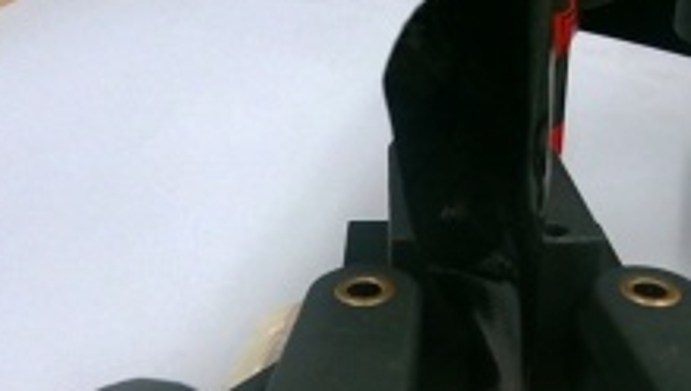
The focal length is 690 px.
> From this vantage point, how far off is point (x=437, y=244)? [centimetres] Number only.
8.3
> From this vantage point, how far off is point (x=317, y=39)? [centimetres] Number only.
49.2
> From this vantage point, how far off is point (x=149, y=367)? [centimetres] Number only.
27.2
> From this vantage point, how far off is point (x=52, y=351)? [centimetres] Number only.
27.7
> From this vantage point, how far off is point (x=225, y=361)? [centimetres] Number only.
27.4
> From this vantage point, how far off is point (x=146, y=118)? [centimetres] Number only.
40.7
